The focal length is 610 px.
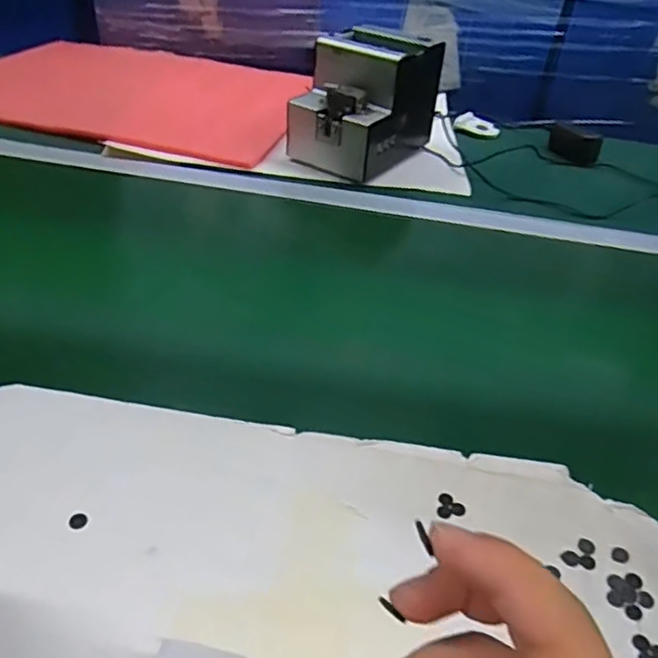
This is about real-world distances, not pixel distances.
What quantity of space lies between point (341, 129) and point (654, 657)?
0.621 metres

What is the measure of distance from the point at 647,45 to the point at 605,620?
0.994 meters

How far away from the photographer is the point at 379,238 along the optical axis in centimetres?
124.5

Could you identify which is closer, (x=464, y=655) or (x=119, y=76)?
(x=464, y=655)

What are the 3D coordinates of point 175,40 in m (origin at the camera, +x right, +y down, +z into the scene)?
(-0.280, -0.526, 1.118)

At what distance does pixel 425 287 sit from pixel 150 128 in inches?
23.88

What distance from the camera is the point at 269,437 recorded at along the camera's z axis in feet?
1.402

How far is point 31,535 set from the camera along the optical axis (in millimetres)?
363

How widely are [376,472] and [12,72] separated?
90.1 cm

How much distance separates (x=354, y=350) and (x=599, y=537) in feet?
3.060

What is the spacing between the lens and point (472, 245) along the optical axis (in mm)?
1206

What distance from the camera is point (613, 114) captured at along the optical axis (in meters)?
1.058

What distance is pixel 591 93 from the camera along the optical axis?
105.7cm

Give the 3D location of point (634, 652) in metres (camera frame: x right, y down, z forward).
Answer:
(0.170, 0.179, 0.340)

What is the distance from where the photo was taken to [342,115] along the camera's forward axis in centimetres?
75.1

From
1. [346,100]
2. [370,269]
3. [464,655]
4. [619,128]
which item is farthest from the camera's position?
[370,269]

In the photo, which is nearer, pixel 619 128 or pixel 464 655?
pixel 464 655

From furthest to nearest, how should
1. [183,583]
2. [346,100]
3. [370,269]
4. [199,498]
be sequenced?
1. [370,269]
2. [346,100]
3. [199,498]
4. [183,583]

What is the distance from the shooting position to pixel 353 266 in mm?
1275

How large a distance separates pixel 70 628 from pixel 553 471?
315 mm

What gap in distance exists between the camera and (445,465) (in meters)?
0.425

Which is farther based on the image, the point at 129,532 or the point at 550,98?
the point at 550,98

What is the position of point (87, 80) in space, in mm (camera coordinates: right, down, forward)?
(-375, -386, 950)
